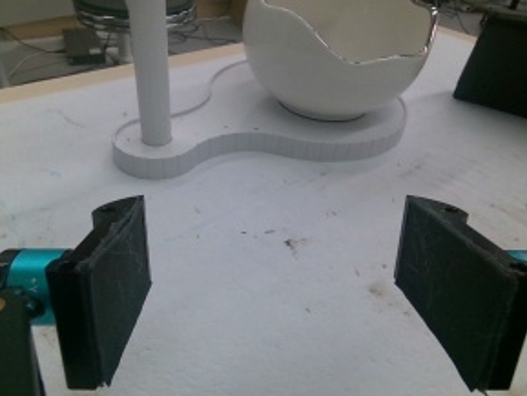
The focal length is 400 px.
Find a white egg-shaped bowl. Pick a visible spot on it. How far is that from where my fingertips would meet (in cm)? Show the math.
Where the fingertips would meet: at (272, 245), depth ≈ 11.4 cm
White egg-shaped bowl: at (334, 73), depth ≈ 25.3 cm
Ahead = object depth - fingertip depth = 25.3 - 11.4 = 13.9 cm
Right of the fingertips ≈ 5.2 cm
Down from the fingertips ≈ -10.0 cm
Distance = √(ahead² + right² + down²) = √(13.9² + 5.2² + (-10.0)²) = 17.9 cm
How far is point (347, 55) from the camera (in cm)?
33.8
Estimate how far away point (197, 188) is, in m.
0.252
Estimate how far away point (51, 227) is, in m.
0.218
